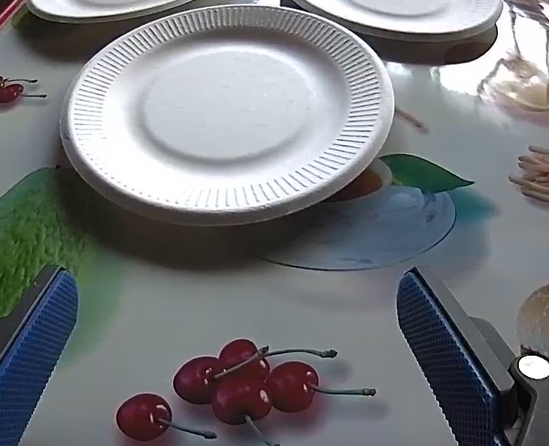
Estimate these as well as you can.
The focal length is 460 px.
How far away does the table seen at column 312, row 305 sit from the point where this was shot?
I'd say 6.9 inches.
Give me the range from the camera to the point at column 454, row 165.
The camera is 8.5 inches from the point at column 454, row 165.
Check: the point at column 341, row 285 nearer than 2.8 inches to camera?
Nope
Please report the distance between the lens and the point at column 394, row 326.
Looks like 6.6 inches.
Which lies at a shorter distance from the camera: the point at column 102, row 169 or the point at column 287, row 321?
The point at column 287, row 321 is closer to the camera.
Please report the distance between the lens and the point at column 414, row 298.
Maybe 4.4 inches.
I want to know how far the point at column 170, row 86 is from the camera.
Close to 9.8 inches.
